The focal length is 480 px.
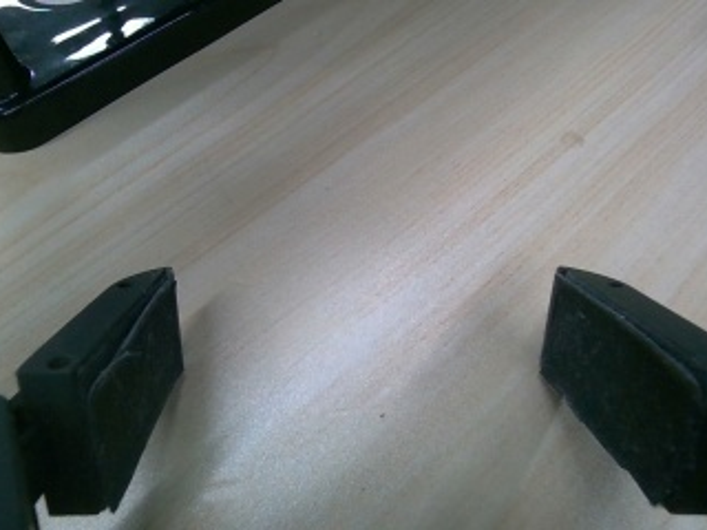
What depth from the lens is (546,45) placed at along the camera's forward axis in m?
0.16

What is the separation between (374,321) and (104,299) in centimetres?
5.7

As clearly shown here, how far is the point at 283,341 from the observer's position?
10.5cm

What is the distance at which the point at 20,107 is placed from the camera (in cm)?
11.7

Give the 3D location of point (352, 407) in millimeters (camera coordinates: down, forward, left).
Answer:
(29, 99, 0)

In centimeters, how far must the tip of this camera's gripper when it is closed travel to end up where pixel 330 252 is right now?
1.3

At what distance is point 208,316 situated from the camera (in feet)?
0.35

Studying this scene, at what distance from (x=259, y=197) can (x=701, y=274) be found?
109 millimetres

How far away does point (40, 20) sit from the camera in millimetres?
133

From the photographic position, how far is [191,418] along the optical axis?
9.6 centimetres

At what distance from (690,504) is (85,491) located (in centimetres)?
7.8

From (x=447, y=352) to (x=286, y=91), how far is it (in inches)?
3.50

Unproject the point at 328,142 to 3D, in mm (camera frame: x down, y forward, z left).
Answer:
(-34, 133, 7)

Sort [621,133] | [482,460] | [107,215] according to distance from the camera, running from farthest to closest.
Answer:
[621,133], [107,215], [482,460]

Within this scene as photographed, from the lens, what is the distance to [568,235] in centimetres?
12.3

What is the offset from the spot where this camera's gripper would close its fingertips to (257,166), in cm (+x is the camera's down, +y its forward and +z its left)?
(-3.4, 1.4, 2.7)

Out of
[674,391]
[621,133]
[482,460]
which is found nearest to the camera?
[674,391]

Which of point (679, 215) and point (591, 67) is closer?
point (679, 215)

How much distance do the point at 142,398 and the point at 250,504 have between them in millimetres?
33

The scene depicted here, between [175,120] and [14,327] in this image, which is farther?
[175,120]

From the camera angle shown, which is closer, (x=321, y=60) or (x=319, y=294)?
(x=319, y=294)

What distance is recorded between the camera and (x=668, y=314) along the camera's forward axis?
0.07 m

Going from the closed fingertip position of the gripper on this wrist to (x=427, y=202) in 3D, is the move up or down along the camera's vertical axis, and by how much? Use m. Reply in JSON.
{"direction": "up", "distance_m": 0.024}

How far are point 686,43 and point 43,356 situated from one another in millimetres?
199

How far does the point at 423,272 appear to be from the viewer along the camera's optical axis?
11.6 centimetres

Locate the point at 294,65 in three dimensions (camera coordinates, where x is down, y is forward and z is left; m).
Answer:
(-0.062, 0.148, 0.018)

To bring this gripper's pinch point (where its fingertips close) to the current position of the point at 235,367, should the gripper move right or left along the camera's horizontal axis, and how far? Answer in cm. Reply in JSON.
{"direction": "left", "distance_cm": 2.6}
